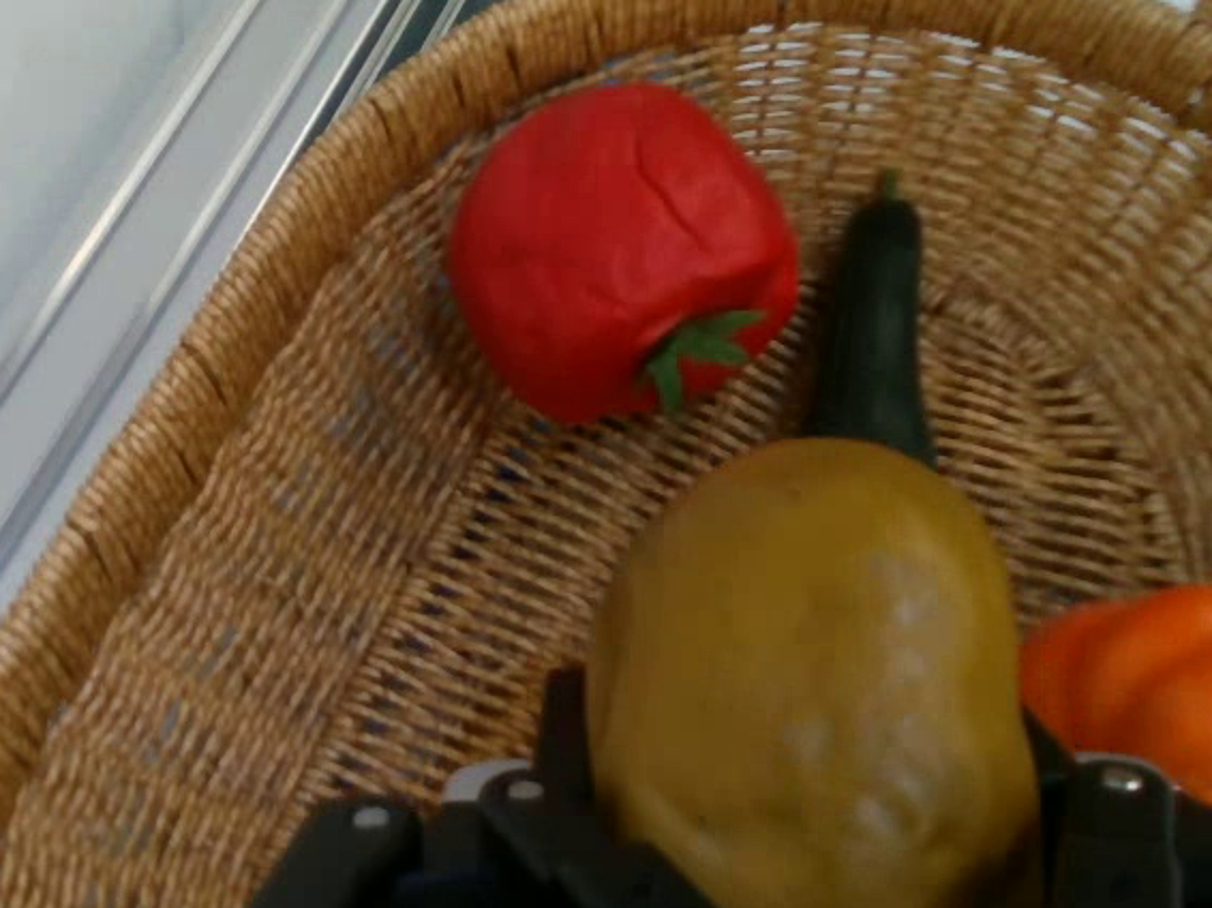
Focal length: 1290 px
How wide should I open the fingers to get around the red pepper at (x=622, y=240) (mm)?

Maybe 71 mm.

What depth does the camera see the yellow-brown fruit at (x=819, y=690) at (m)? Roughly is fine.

It's about 0.14 m away.

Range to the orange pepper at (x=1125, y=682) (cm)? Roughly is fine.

22 cm or so.

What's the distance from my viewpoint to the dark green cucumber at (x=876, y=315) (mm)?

That's 306 mm.

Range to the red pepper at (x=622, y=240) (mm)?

It's about 269 mm away.

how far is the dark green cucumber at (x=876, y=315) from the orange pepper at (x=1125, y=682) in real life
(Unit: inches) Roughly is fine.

Close to 5 in.

